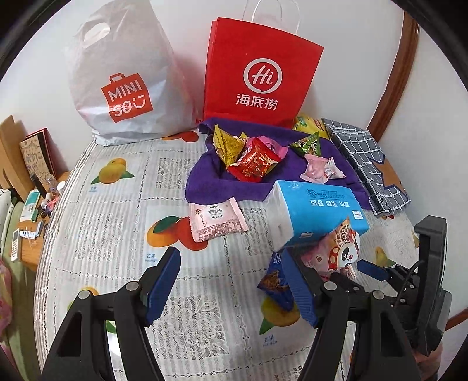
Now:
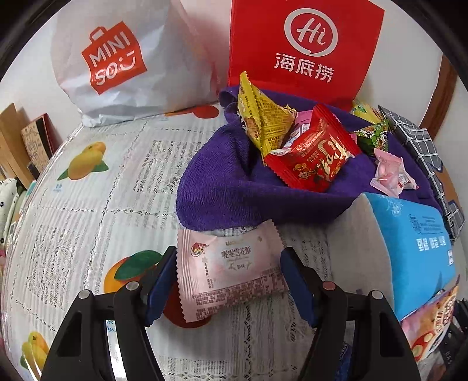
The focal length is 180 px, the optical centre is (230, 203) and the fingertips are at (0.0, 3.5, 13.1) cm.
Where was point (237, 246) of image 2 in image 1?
[215, 208]
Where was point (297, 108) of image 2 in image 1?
[248, 134]
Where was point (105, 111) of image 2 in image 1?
[119, 135]
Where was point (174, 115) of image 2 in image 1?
[169, 140]
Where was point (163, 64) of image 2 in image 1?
[164, 106]
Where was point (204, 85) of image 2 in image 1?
[189, 118]
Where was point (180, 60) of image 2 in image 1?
[175, 103]
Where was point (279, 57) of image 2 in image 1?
[239, 96]
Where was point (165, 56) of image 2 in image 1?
[166, 101]
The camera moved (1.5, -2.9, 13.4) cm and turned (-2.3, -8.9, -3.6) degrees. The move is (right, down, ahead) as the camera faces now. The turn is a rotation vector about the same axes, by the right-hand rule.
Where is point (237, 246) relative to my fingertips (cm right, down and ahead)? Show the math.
Match in image 1: (215, 208)
Lens distortion: small
Without the rotation = (215, 208) rotated by (2.3, 8.9, 3.6) degrees = (243, 201)
Parallax in y = 201 - 246 = -45 px
Pixels from centre = 201 - 203 = -2 px
Depth = (focal length * move down - pixels from centre * move ahead) / parallax = (180 * (-2.9) - (-2) * 13.4) / (-45) = (-522 - (-26.8)) / (-45) = -495.2 / (-45) = 11.0 cm
Right of the camera = (x - centre x) * depth / focal length = (237 - 230) * 11.0 / 180 = 0.4 cm
Down from the camera = (y - centre y) * depth / focal length = (246 - 203) * 11.0 / 180 = 2.6 cm
From the fingertips = (right, down, depth) - fingertips = (0.4, 2.6, 11.0) - (0.0, 3.5, 13.1) = (0.4, -0.9, -2.1) cm
Between the fingers? maybe
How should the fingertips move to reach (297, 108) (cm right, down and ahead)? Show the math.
Match in image 1: (248, 134)
Lens distortion: too large to triangulate
Estimated depth: about 24.3 cm
Right of the camera: about 10.6 cm
Down from the camera: about -15.1 cm
From the fingertips = (right, down, depth) - fingertips = (10.6, -15.1, 24.3) - (0.0, 3.5, 13.1) = (10.6, -18.6, 11.2) cm
Between the fingers? no
